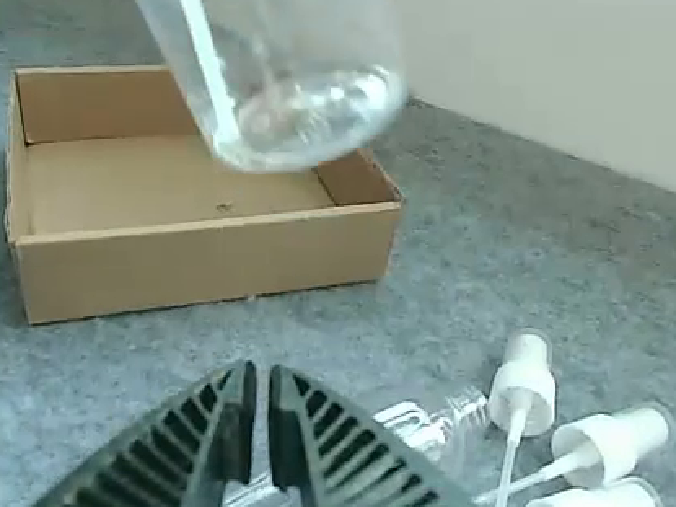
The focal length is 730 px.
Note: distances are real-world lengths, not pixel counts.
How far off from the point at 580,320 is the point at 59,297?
0.712ft

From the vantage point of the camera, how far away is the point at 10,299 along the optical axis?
289 millimetres

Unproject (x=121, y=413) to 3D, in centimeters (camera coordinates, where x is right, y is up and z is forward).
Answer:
(-7.5, -5.5, 25.2)

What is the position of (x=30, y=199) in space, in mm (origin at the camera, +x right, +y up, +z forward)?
(-145, 25, 340)

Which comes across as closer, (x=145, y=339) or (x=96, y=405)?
(x=96, y=405)

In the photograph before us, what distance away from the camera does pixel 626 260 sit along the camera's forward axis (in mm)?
368

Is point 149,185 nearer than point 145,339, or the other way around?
point 145,339

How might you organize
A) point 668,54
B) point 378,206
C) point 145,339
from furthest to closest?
point 668,54 > point 378,206 > point 145,339

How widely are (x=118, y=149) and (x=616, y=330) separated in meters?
0.261

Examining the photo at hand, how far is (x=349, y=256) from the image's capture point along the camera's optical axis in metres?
0.311

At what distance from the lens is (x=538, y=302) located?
33.1 cm

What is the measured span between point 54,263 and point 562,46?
12.27 inches

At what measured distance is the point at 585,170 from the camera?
43.7 cm

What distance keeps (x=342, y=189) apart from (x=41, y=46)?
10.32 inches

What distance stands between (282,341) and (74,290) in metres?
0.082

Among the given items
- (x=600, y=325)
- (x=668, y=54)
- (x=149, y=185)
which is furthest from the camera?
(x=668, y=54)

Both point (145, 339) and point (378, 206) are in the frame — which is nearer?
point (145, 339)

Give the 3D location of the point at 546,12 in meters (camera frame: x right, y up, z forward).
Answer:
(0.120, 0.139, 0.425)

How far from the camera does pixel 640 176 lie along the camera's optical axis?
43.8cm

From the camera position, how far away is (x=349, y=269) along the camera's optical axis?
1.038 feet

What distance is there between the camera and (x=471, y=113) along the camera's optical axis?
477 millimetres

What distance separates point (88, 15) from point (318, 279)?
34.6 cm

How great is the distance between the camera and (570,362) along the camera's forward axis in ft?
0.993
